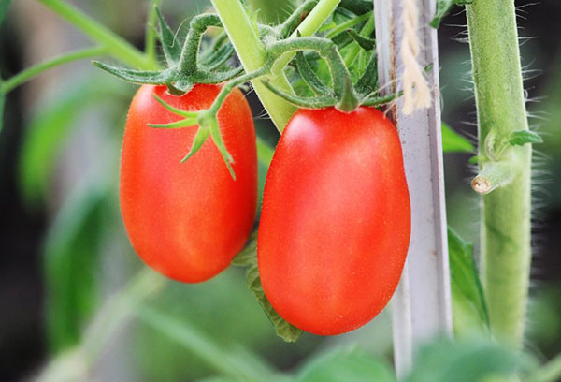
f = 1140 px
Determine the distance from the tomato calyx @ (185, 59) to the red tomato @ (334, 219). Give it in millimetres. 65
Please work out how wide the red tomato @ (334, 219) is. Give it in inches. 1.6
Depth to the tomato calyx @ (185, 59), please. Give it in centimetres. 32.7
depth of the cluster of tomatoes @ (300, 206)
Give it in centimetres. 30.9
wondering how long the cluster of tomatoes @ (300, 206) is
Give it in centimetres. 8.2
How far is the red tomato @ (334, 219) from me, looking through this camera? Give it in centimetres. 30.7
